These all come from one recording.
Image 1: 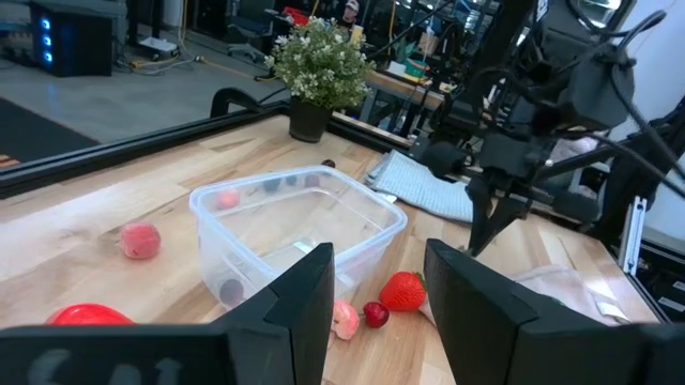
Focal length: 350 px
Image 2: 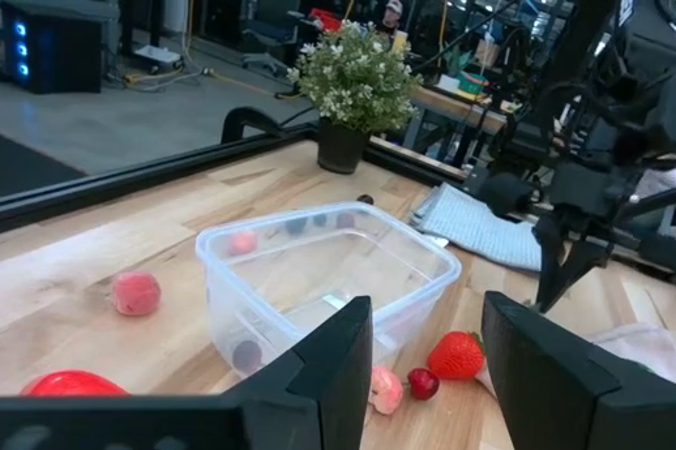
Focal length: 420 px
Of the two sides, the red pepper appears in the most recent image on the left.
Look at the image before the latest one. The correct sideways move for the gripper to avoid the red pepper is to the right.
